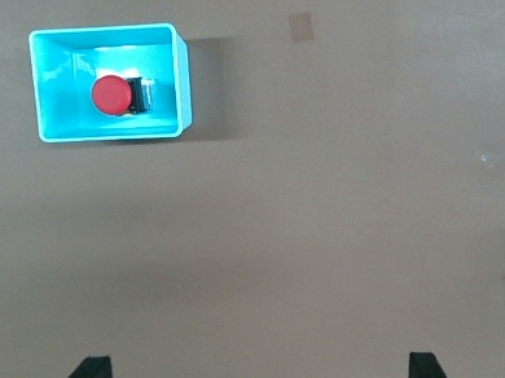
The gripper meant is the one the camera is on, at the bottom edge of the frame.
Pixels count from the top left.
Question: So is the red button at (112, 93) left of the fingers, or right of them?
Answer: left

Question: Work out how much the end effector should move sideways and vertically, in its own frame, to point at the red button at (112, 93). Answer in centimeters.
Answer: 16.6 left and 11.3 up

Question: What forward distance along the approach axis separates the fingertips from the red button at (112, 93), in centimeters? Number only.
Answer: 32.5

